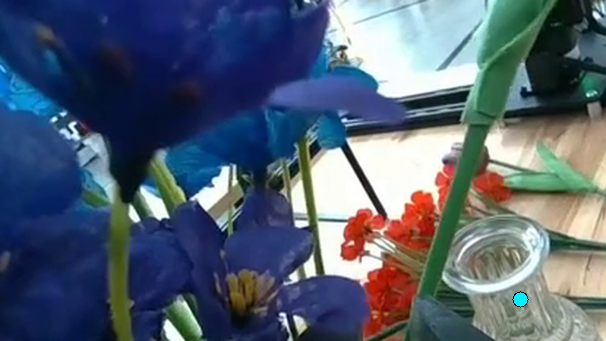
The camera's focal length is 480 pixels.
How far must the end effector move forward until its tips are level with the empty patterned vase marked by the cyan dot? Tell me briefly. About 87 mm along the axis.
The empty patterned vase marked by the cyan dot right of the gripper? Yes
